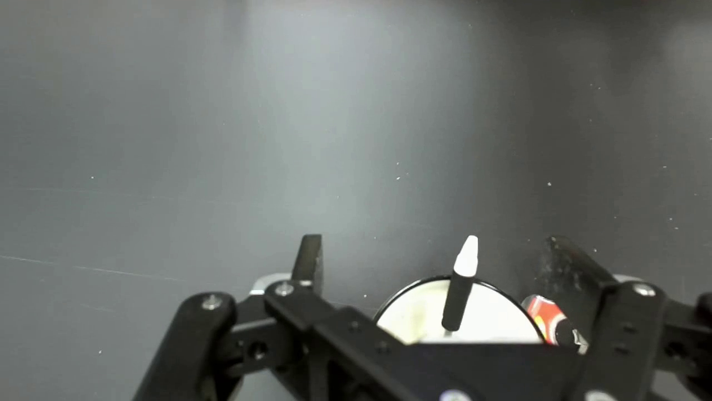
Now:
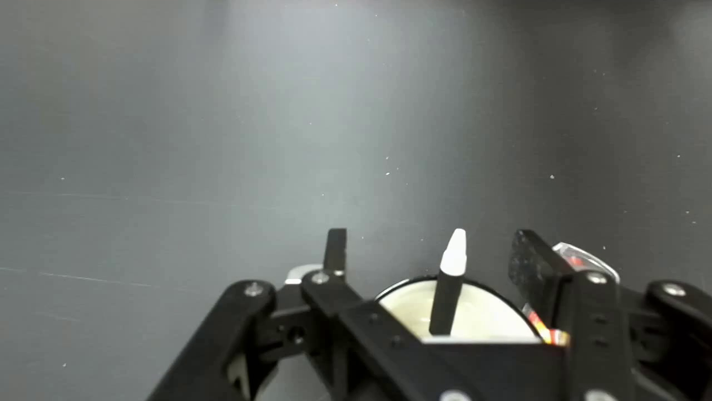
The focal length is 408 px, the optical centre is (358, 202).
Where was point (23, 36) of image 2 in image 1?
[43, 35]
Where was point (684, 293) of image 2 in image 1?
on the gripper
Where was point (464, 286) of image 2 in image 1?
[474, 286]
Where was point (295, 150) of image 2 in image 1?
[309, 153]
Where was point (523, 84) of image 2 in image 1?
[524, 96]
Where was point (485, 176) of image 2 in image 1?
[488, 182]
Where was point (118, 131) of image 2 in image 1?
[139, 131]
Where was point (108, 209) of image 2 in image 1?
[131, 206]
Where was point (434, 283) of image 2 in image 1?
[445, 282]
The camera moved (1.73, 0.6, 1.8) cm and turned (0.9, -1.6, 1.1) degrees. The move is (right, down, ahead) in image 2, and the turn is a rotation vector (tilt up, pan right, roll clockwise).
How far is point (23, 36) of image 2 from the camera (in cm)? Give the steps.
In image 1: (43, 35)
Lens distortion: small
With the camera's turn undone = (43, 35) rotated by (-0.9, 1.6, -1.1) degrees = (60, 52)
Shift in x = 60 - 23 = 37 px
Pixels from centre = 60 - 358 = -298 px
Depth = (focal length * move right - pixels from centre * move ahead) / shift = (408 * 1.73 - (-298) * 1.8) / 37 = (705.84 - (-536.4)) / 37 = 1242.24 / 37 = 33.6 cm
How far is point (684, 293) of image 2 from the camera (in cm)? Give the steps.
In image 1: it moves with the camera, so can't triangulate
Depth: about 11.2 cm
